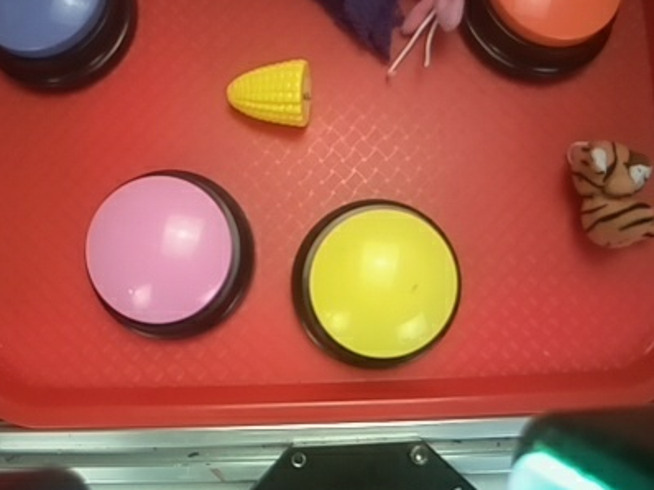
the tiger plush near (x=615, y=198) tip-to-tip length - 5.2 cm
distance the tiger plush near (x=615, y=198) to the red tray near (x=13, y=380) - 31.9 cm
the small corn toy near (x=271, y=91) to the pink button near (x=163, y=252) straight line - 9.4 cm
